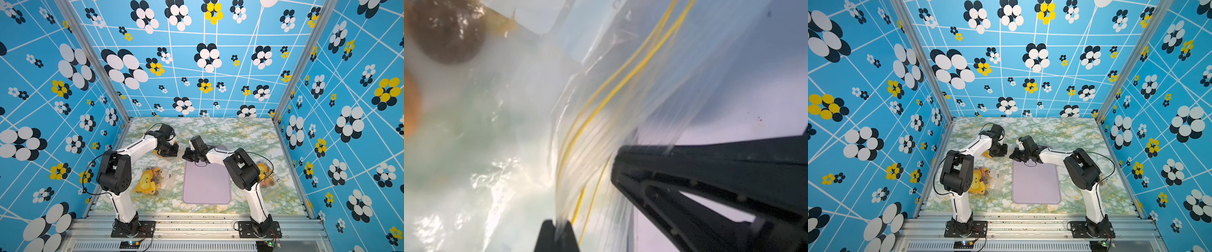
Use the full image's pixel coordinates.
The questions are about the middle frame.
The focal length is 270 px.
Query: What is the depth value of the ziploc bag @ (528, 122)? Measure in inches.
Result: 5.3 inches.
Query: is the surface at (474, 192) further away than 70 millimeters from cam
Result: Yes.
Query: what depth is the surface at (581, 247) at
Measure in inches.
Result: 7.4 inches.
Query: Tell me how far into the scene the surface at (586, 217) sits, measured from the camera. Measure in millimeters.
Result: 180 millimeters.
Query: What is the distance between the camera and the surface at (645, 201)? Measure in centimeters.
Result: 12.2 centimeters.
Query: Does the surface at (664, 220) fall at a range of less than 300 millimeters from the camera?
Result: Yes.
